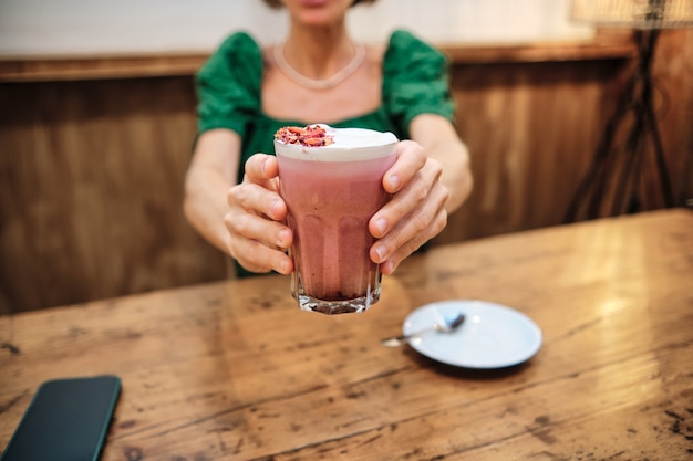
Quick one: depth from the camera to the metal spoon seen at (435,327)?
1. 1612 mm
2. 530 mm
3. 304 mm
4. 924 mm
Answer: 4
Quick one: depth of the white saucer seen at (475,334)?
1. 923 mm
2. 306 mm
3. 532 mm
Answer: 1
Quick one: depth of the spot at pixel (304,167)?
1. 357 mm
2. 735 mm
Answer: 2
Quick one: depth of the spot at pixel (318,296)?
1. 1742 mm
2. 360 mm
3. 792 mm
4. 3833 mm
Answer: 3
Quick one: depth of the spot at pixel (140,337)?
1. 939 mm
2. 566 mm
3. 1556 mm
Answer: 1
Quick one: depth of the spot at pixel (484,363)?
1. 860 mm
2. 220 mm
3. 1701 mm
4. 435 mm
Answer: 1
